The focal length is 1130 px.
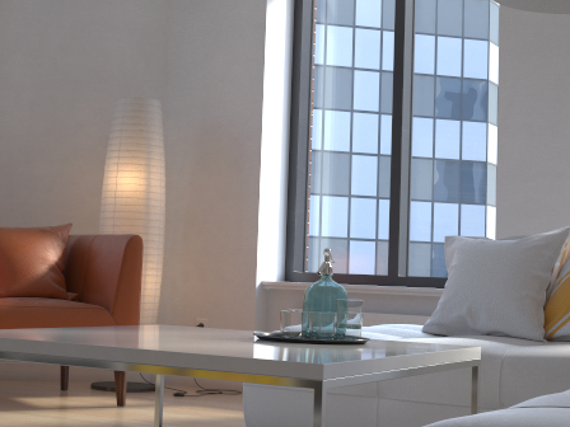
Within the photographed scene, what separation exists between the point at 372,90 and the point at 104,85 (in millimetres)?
1521

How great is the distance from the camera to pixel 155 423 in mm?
3751

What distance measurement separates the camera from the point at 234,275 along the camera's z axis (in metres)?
6.20

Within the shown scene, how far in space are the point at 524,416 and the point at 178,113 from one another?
16.3ft

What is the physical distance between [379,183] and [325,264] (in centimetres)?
314

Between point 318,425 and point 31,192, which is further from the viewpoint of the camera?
point 31,192

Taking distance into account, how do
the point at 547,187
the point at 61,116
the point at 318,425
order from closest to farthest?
the point at 318,425 → the point at 547,187 → the point at 61,116

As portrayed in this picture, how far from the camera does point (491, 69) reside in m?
6.12

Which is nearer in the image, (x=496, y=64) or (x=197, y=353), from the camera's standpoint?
(x=197, y=353)

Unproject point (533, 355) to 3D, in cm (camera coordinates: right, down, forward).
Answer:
(78, 45, 366)

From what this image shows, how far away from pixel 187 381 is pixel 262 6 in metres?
2.12

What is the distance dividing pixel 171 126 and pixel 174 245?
27.1 inches

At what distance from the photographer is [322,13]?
6588 mm

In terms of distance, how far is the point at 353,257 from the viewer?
6402 millimetres

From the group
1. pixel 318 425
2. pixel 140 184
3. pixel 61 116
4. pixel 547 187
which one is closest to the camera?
pixel 318 425

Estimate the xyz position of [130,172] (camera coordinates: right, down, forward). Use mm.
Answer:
(-813, -217, 5885)

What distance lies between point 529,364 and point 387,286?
88.7 inches

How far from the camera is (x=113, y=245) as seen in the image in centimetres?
526

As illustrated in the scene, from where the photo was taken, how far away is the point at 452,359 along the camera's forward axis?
10.1 ft

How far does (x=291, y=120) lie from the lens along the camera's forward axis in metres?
6.49

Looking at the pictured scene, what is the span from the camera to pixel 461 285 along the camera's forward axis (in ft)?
14.5

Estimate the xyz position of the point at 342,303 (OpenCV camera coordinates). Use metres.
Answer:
(0.16, 0.25, 3.16)
